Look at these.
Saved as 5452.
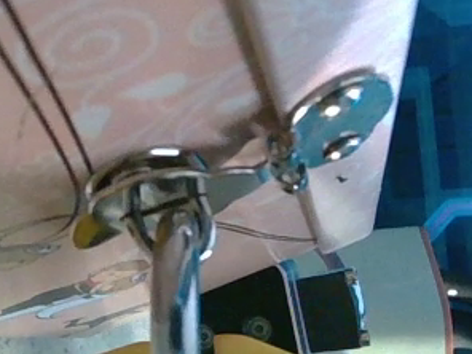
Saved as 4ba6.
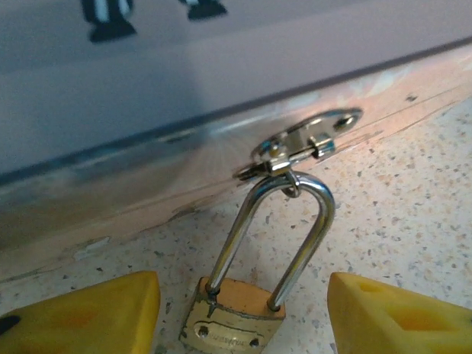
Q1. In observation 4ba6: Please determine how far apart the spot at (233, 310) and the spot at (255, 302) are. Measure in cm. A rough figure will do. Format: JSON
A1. {"value_cm": 1}

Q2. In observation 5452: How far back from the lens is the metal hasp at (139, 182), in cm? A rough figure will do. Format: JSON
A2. {"value_cm": 8}

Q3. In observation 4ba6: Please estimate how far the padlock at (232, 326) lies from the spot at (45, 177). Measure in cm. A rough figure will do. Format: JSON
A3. {"value_cm": 8}

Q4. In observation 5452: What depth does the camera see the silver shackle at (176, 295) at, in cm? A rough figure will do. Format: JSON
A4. {"value_cm": 6}

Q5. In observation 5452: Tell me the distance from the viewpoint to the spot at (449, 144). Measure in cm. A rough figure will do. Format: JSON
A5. {"value_cm": 68}

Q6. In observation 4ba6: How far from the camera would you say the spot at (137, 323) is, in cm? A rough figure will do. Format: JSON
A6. {"value_cm": 8}

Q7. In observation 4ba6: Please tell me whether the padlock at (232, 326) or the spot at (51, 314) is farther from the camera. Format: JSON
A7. {"value": "padlock at (232, 326)"}

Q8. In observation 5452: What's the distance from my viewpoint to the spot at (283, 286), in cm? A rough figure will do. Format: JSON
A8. {"value_cm": 20}

